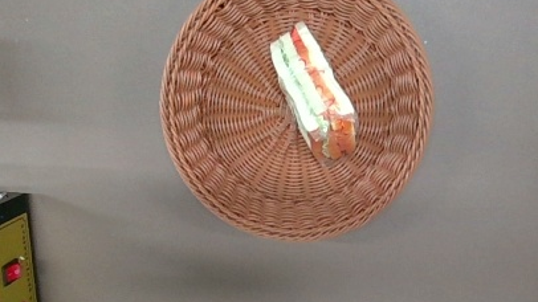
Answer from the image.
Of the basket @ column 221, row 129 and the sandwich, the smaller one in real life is the sandwich.
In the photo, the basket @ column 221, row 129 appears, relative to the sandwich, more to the left.
